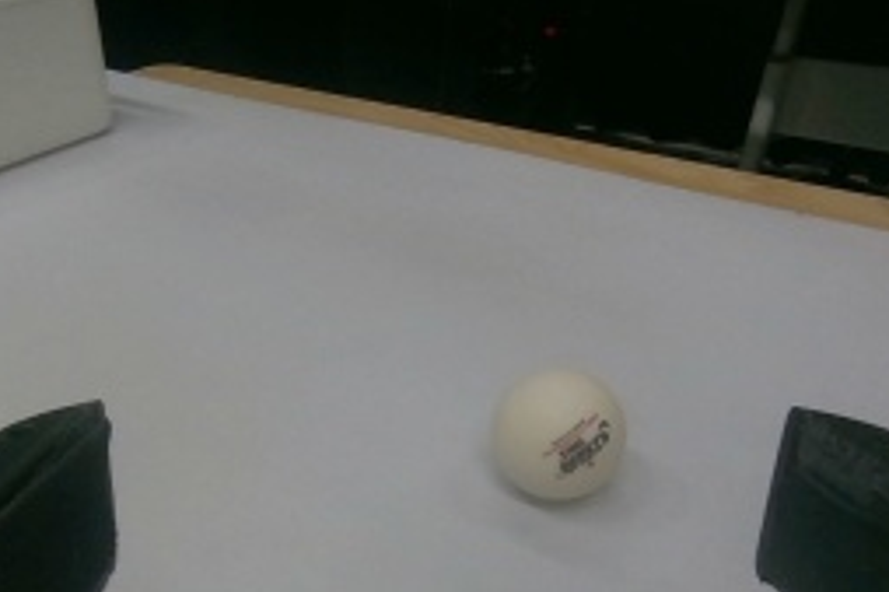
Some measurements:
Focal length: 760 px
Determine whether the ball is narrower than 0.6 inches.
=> Nope.
